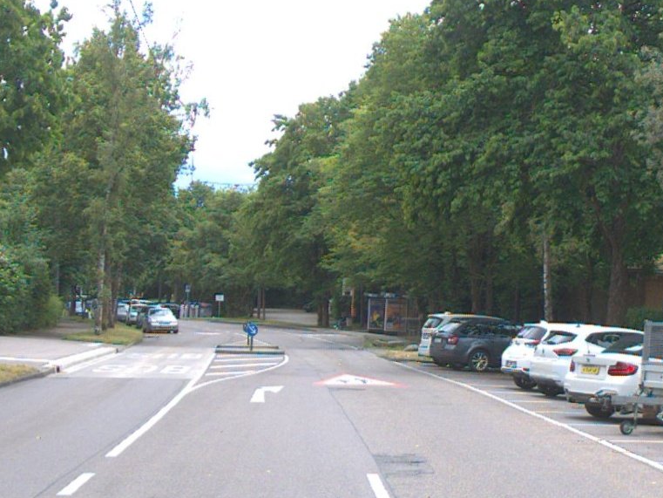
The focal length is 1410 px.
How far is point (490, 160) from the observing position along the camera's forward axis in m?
37.3

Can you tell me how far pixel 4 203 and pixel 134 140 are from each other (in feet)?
32.8

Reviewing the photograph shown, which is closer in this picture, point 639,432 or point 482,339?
point 639,432

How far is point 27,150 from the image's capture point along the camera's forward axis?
29038mm

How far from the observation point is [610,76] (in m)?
35.7

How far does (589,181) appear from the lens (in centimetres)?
4444

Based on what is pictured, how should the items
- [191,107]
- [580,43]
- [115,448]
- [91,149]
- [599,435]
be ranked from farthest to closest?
[191,107] > [91,149] > [580,43] > [599,435] > [115,448]

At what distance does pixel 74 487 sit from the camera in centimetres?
1231

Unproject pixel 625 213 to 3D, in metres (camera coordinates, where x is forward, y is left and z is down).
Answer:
(38.52, -8.09, -0.95)

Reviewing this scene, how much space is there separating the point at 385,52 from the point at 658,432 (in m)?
46.1

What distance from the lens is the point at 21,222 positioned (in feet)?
182

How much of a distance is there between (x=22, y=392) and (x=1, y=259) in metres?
27.4

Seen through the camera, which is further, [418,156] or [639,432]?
[418,156]

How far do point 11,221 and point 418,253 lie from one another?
54.8 ft

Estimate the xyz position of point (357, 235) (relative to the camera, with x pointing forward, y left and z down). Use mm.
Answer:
(78104, -1469, -679)

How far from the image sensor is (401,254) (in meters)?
69.1

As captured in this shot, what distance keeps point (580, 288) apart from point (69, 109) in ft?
148

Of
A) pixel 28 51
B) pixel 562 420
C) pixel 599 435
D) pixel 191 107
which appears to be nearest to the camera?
pixel 599 435

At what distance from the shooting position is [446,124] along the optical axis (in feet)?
126

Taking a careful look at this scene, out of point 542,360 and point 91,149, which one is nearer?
point 542,360

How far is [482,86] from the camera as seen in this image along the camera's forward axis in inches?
1490

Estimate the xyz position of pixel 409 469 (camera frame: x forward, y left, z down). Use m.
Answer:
(14.12, -0.79, 2.12)

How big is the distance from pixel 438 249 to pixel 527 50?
103 ft
